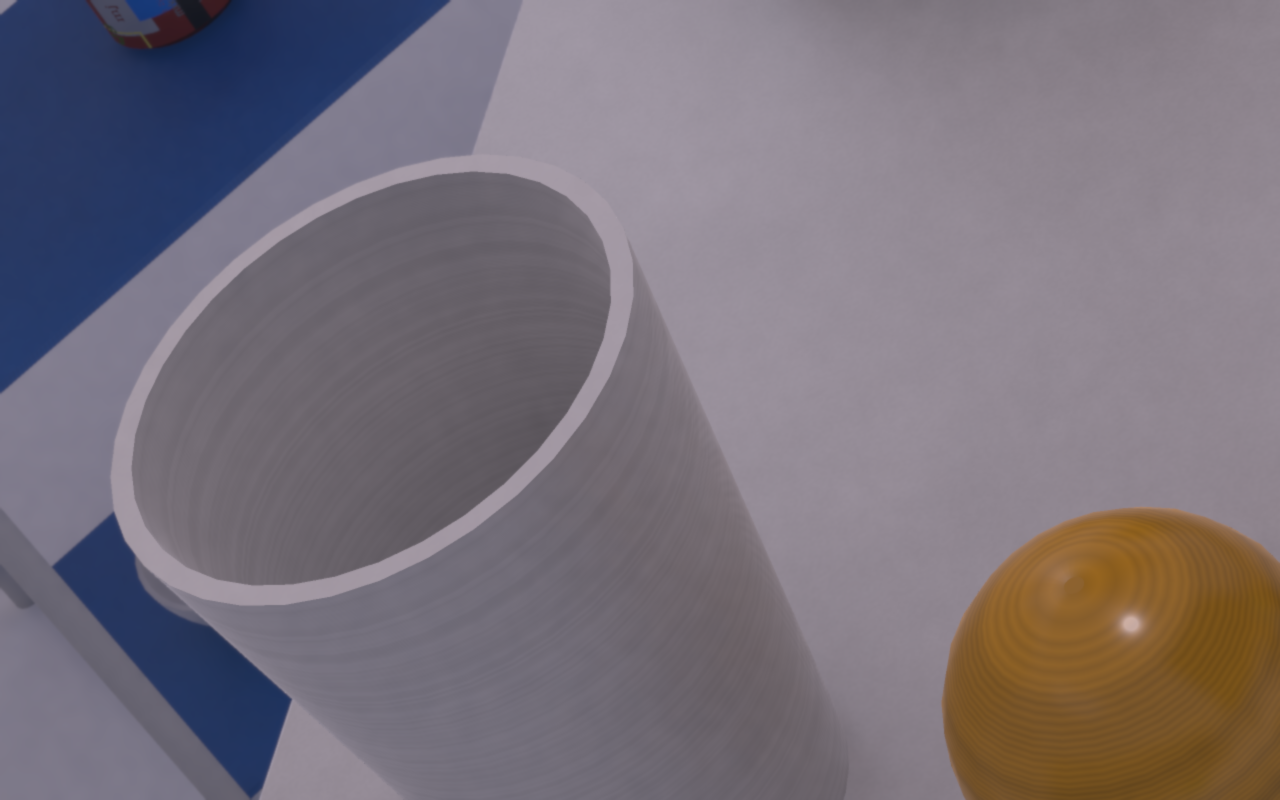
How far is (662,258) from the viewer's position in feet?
1.957

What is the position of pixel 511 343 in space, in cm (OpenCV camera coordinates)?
(-1.7, -0.8, 49.3)

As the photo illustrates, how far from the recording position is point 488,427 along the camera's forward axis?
50.3cm

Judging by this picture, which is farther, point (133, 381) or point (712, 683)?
point (133, 381)

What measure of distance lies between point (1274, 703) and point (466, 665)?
9.6cm

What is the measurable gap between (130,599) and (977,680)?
5.368 ft

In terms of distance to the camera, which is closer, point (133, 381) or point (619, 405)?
point (619, 405)

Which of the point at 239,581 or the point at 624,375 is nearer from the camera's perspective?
the point at 624,375

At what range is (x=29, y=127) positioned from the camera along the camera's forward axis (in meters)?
1.857

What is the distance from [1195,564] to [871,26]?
19.0cm

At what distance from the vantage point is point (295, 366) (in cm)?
48.9

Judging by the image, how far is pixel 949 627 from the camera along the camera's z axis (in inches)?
20.35

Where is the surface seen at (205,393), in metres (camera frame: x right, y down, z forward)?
(-0.056, -0.001, 0.480)

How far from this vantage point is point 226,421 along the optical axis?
18.99 inches

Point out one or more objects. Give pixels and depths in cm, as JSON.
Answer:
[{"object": "cup", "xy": [409, 423], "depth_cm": 50.0}]

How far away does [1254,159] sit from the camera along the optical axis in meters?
0.552

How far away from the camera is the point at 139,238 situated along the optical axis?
175.3cm

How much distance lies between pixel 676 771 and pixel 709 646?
0.059 ft
